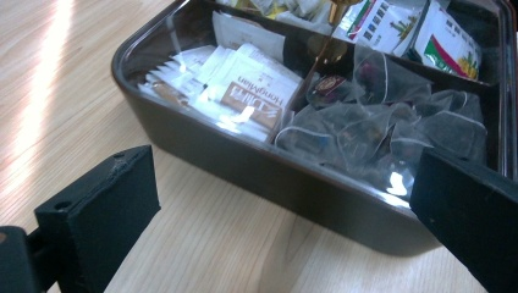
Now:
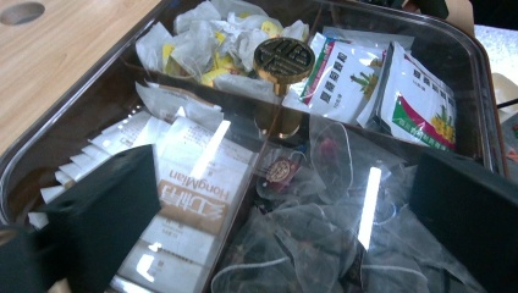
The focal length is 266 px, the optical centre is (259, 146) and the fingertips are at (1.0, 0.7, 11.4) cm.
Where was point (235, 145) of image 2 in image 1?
[288, 70]
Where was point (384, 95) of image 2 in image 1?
[419, 34]
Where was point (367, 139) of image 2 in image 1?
[401, 66]
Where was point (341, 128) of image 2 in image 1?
[381, 55]
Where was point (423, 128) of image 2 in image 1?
[450, 65]
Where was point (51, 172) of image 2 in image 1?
[144, 74]
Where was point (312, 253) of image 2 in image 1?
[350, 138]
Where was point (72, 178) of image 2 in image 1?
[160, 79]
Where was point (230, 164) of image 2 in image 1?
[284, 81]
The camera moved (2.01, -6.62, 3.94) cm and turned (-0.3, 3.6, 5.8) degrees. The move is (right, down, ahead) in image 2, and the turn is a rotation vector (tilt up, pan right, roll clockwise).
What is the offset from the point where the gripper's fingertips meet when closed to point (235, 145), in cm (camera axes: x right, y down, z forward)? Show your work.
Same point in image 1: (288, 70)
Lens distortion: small
Without the rotation = (288, 70) rotated by (0.3, -3.6, -5.8) degrees = (263, 67)
Disparity in y = 67 − 145 = -78 px
Pixels from centre = 67 − 146 = -79 px
Depth = (focal length × move down − pixels from centre × move ahead) ÷ disparity = (266 × (-6.62) − (-79) × 3.94) ÷ (-78) = (-1760.92 − (-311.26)) ÷ (-78) = -1449.66 ÷ (-78) = 18.6 cm
Right of the camera = (x − centre x) × depth ÷ focal length = (235 − 259) × 18.6 ÷ 266 = -1.7 cm
Down from the camera = (y − centre y) × depth ÷ focal length = (145 − 146) × 18.6 ÷ 266 = -0.1 cm
From the fingertips = (right, down, depth) − fingertips = (-1.7, -0.1, 18.6) − (1.0, 0.7, 11.4) = (-2.7, -0.8, 7.2) cm
Between the fingers? no
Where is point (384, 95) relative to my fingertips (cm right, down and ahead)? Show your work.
Same point in image 1: (419, 34)
Lens distortion: small
Without the rotation = (419, 34) rotated by (0.3, -3.6, -5.8) degrees = (386, 22)
Disparity in y = 22 − 95 = -73 px
Pixels from centre = 22 − 146 = -124 px
Depth = (focal length × move down − pixels from centre × move ahead) ÷ disparity = (266 × (-6.62) − (-124) × 3.94) ÷ (-73) = (-1760.92 − (-488.56)) ÷ (-73) = -1272.36 ÷ (-73) = 17.4 cm
Right of the camera = (x − centre x) × depth ÷ focal length = (384 − 259) × 17.4 ÷ 266 = 8.2 cm
Down from the camera = (y − centre y) × depth ÷ focal length = (95 − 146) × 17.4 ÷ 266 = -3.3 cm
From the fingertips = (right, down, depth) − fingertips = (8.2, -3.3, 17.4) − (1.0, 0.7, 11.4) = (7.2, -4.0, 6.0) cm
Between the fingers? no
